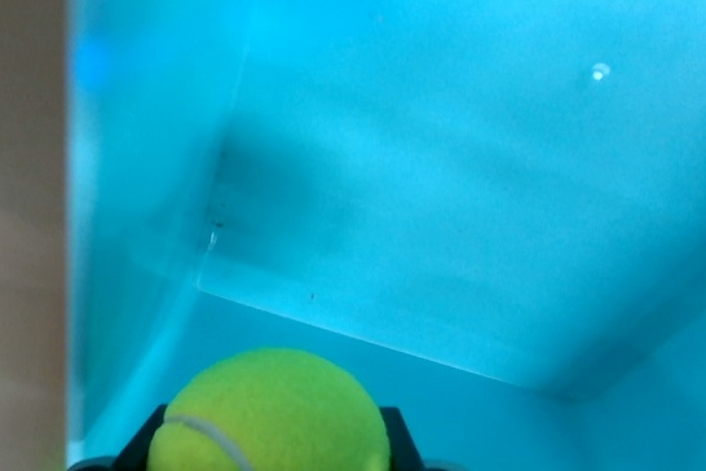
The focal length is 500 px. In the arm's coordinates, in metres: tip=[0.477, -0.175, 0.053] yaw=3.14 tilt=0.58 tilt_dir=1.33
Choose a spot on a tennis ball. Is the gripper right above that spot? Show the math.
Tennis ball: pixel (269, 456)
Spot straight below the gripper: (314, 270)
Gap right in the image ≈ 0.006 m, ignoring height (the point only appears left of the landing spot because of the viewpoint)
Gap up in the image ≈ 0.042 m, ignoring height (the point only appears below the landing spot because of the viewpoint)
Image right, in the arm's axes = (cos(yaw), sin(yaw)) = (cos(3.14), sin(3.14)) = (-1.000, 0.002)
Image up, in the arm's axes = (-sin(yaw), cos(yaw)) = (-0.002, -1.000)
Move = gap right * image right + gap up * image up = 0.006 * (-1.000, 0.002) + 0.042 * (-0.002, -1.000) = (-0.006, -0.042) m
Target = tip + move = (0.477, -0.175) + (-0.006, -0.042) = (0.471, -0.217) m
Length of the move = sqrt((-0.006)^2 + (-0.042)^2) = 0.042 m
Lined up (within 0.02 m)? 0.042 >= 0.02, so no
